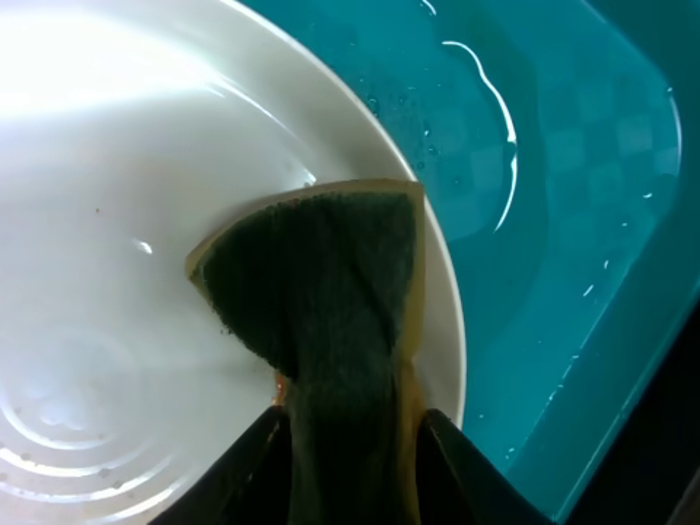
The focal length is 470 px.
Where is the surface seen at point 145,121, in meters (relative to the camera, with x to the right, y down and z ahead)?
(-0.049, -0.034, 0.113)

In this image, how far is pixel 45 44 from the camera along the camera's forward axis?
4.13 inches

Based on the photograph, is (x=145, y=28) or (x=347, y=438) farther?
(x=145, y=28)

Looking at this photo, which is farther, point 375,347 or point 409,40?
point 409,40

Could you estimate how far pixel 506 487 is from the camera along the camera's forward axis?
0.063 metres

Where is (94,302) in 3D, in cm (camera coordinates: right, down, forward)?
(-6.3, 1.0, 11.6)

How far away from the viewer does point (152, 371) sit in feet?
0.399

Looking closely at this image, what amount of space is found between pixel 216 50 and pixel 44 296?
0.073 metres

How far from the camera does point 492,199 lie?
0.137 metres

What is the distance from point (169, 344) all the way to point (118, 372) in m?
0.014

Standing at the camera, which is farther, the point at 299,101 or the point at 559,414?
the point at 559,414

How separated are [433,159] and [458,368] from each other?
6.0cm

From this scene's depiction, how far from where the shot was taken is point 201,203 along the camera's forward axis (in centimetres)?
11.9

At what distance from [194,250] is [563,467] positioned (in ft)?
0.406

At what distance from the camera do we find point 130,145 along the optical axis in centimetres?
11.3

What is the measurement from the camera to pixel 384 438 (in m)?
0.084

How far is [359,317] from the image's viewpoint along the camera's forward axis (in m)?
0.089

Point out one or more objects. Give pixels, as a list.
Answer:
- sponge (328, 293)
